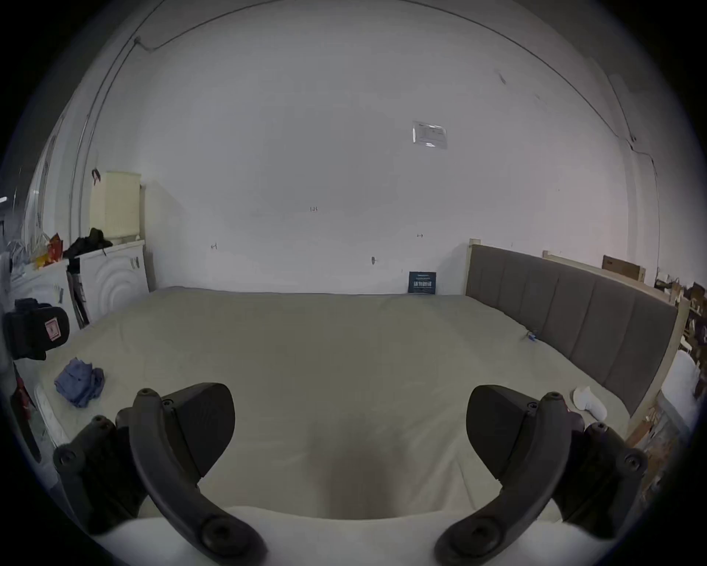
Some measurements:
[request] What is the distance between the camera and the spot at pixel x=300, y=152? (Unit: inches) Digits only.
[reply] 38.5
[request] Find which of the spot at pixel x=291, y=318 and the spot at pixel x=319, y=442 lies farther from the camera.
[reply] spot at pixel x=291, y=318
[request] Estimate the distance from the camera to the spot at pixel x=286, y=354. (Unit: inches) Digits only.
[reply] 21.8
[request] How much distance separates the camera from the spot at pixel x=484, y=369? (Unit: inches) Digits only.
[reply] 18.4
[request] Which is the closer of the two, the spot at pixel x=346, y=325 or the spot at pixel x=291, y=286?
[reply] spot at pixel x=346, y=325
